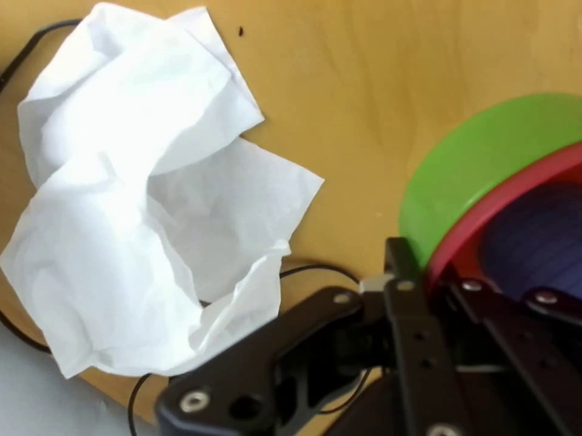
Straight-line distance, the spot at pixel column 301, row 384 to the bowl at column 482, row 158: 3 inches.
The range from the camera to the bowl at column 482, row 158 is 5 inches.
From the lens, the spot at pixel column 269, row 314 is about 11 inches away.
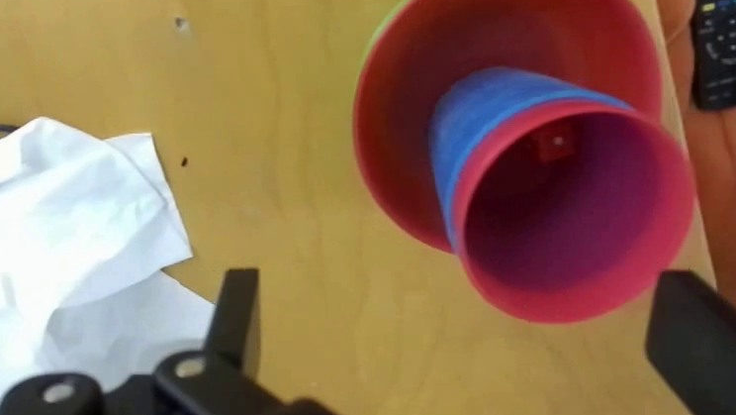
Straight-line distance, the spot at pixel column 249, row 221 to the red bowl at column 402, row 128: 4 inches.
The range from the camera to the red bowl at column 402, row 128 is 12 inches.
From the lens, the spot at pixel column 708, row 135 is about 22 inches away.
